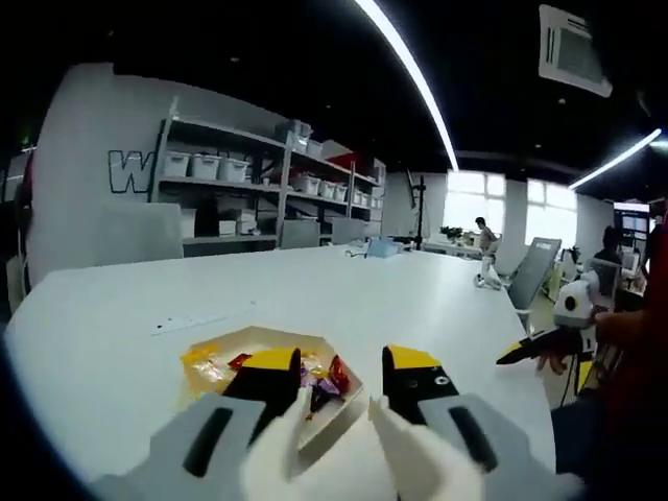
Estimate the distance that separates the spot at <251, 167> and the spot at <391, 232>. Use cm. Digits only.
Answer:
393.6
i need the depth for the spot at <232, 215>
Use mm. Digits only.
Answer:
2424
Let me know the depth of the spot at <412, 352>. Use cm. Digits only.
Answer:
9.6
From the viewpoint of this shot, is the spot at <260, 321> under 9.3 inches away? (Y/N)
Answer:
N
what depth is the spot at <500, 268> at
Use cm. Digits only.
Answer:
438.9
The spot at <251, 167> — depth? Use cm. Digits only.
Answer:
275.9
